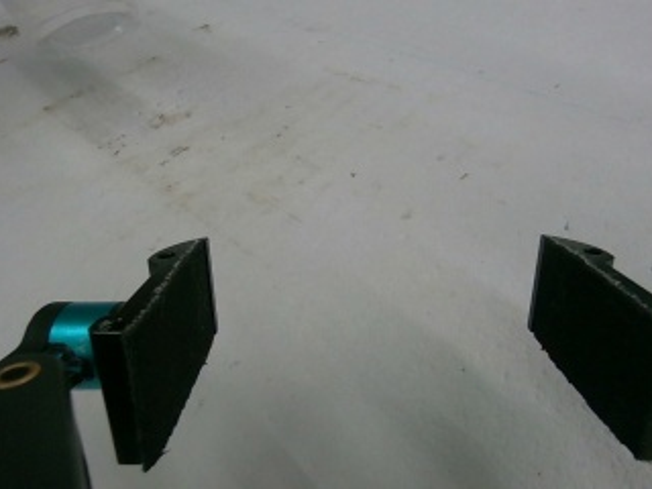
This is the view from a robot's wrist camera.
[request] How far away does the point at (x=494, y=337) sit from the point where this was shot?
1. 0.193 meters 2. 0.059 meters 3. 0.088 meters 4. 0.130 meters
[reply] 4. 0.130 meters
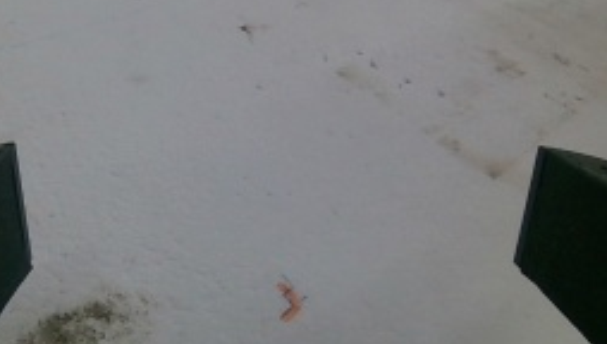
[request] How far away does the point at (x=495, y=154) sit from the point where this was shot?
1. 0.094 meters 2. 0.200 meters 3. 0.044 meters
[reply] 2. 0.200 meters
